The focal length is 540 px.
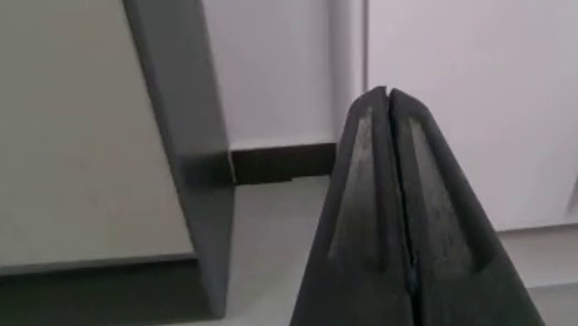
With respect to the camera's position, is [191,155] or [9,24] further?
[191,155]

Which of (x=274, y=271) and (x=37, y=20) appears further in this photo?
(x=274, y=271)

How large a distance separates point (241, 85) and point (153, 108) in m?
0.298

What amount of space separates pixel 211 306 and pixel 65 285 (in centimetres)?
19.0

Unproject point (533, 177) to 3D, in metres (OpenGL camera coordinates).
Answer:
(0.260, -0.015, -0.553)

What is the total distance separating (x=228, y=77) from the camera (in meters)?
0.764

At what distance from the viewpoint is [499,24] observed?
0.436 meters

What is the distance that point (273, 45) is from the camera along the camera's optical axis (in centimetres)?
73.3

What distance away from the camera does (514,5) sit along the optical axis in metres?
0.425

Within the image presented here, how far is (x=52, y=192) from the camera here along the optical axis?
1.778 ft

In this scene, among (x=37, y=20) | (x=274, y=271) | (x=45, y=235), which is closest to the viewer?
(x=37, y=20)

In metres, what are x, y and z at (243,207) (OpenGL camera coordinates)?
(-0.067, -0.066, -0.842)

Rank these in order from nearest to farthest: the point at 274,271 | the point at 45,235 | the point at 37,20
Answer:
the point at 37,20 → the point at 45,235 → the point at 274,271

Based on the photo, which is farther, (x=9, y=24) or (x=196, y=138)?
(x=196, y=138)

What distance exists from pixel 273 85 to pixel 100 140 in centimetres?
31.9

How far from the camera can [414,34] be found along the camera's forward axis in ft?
1.451

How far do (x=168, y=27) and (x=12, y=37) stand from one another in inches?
5.18

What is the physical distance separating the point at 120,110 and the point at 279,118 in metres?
0.352

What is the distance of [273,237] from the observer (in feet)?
2.595

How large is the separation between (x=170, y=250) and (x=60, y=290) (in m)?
0.197

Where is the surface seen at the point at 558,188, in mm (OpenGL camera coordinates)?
(293, -29, -564)

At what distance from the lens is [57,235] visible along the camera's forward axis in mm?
578

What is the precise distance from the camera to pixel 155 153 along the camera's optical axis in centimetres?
51.6
